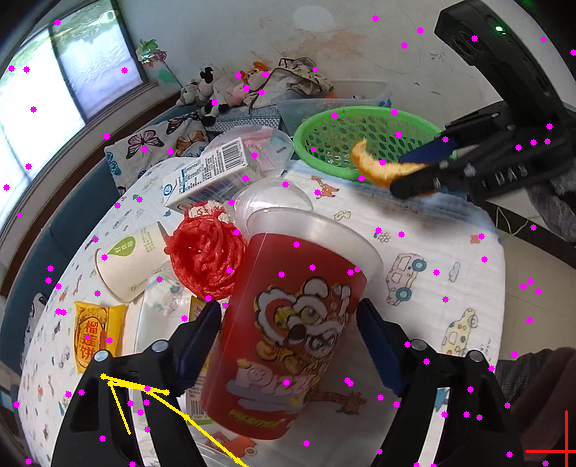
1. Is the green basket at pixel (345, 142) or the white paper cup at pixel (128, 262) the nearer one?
The white paper cup
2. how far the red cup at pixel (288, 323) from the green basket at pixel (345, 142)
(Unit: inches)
17 inches
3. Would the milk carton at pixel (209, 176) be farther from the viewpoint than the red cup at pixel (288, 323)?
Yes
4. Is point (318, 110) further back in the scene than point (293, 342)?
Yes
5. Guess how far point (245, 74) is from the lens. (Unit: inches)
36 inches
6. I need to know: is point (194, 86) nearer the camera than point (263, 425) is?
No
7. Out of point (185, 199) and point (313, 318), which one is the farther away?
Point (185, 199)
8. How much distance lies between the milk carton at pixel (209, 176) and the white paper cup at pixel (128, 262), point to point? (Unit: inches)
5 inches
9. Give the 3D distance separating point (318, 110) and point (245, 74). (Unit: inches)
23 inches
